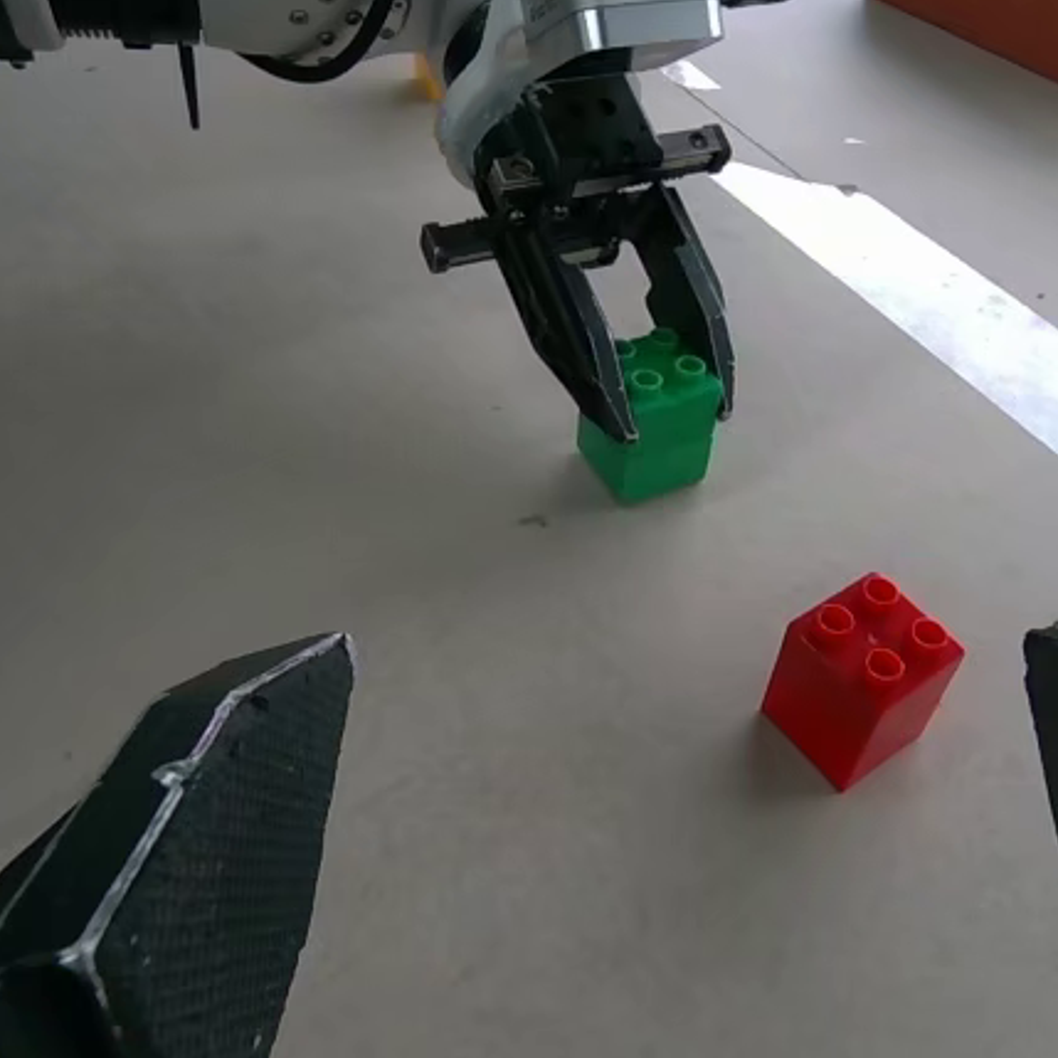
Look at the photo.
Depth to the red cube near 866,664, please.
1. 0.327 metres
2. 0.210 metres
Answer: 2. 0.210 metres
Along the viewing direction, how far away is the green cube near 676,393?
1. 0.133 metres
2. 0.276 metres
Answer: 2. 0.276 metres
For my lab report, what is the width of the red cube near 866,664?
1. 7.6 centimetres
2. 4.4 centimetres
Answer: 2. 4.4 centimetres
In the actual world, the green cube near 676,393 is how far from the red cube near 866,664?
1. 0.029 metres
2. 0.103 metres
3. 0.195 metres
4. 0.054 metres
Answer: 2. 0.103 metres
